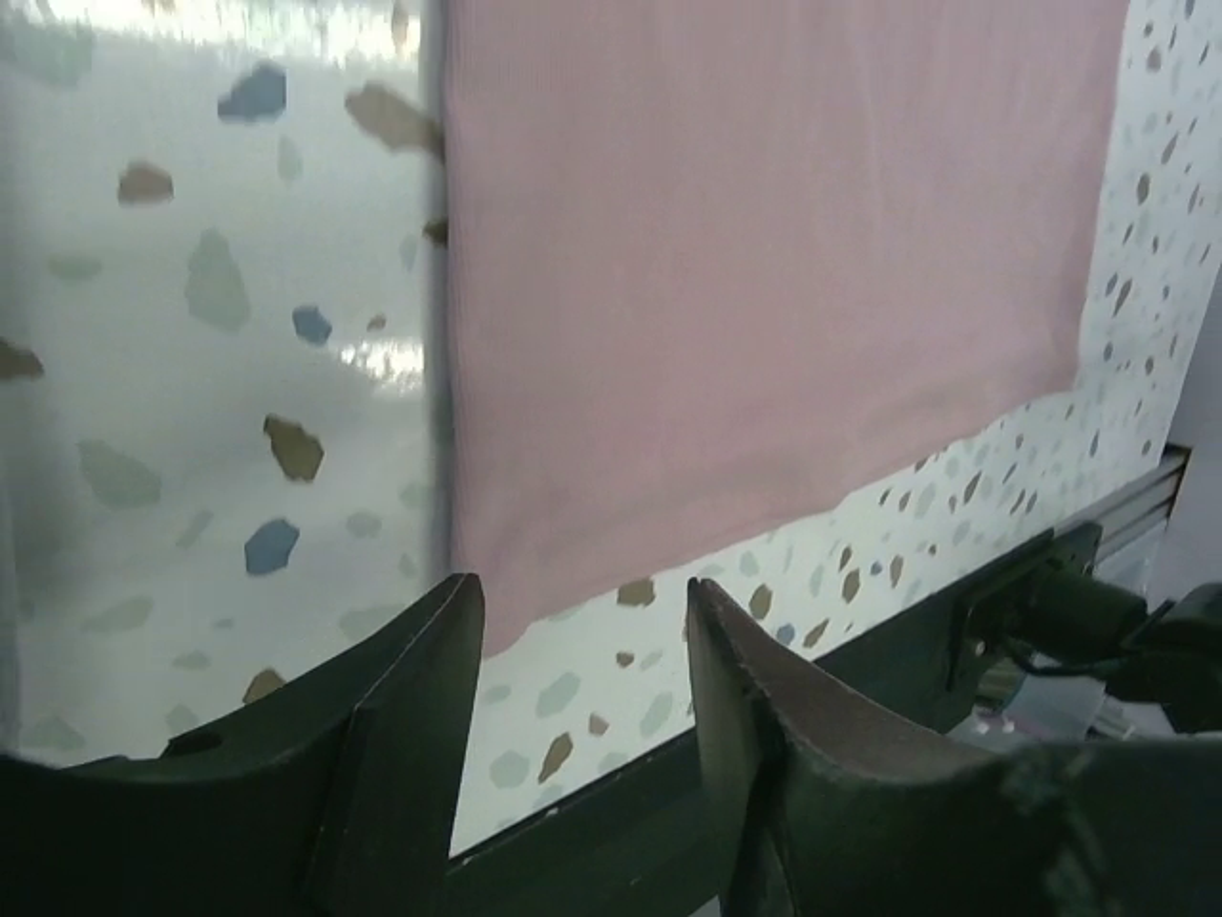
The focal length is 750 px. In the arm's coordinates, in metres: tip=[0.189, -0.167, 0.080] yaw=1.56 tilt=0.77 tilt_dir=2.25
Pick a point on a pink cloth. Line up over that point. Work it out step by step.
Pink cloth: pixel (770, 249)
Spot straight below the gripper: (420, 468)
Error right in the image: about 0.135 m
Error up in the image: about 0.051 m
Image right, in the arm's axes = (cos(yaw), sin(yaw)) = (cos(1.56), sin(1.56)) = (0.011, 1.000)
Image up, in the arm's axes = (-sin(yaw), cos(yaw)) = (-1.000, 0.011)
Move = error right * image right + error up * image up = 0.135 * (0.011, 1.000) + 0.051 * (-1.000, 0.011) = (-0.050, 0.136) m
Goal = tip + move = (0.189, -0.167) + (-0.050, 0.136) = (0.139, -0.031) m
Distance to move = sqrt((-0.050)^2 + 0.136^2) = 0.145 m
Already lined up (within 0.02 m)? 0.145 >= 0.02, so no
